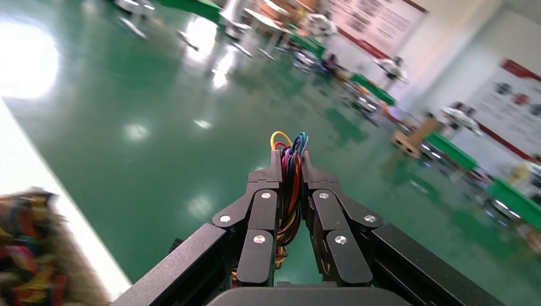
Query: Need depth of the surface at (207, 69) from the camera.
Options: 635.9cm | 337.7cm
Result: 337.7cm
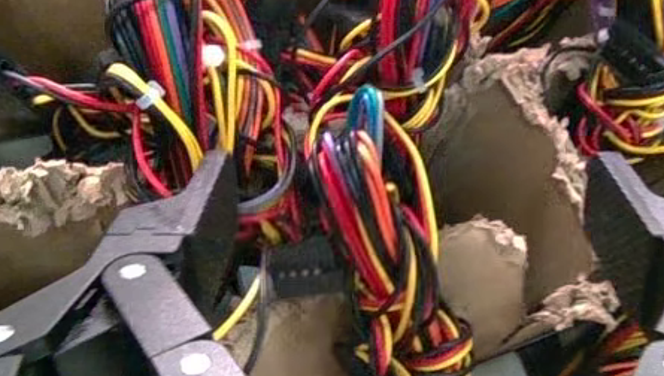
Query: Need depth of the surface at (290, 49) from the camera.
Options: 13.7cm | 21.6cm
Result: 21.6cm
